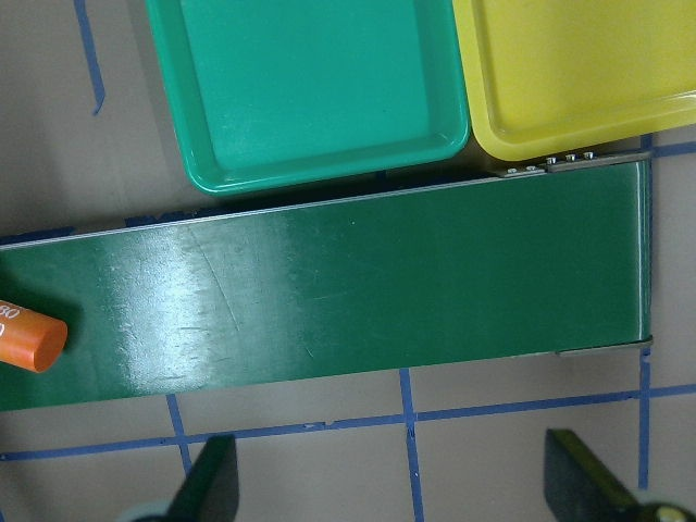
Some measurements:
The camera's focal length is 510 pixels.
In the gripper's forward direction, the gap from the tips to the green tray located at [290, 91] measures 12.1 in.
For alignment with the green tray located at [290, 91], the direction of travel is left.
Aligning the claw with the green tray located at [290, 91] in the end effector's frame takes 2.6 in left and 6.9 in up.
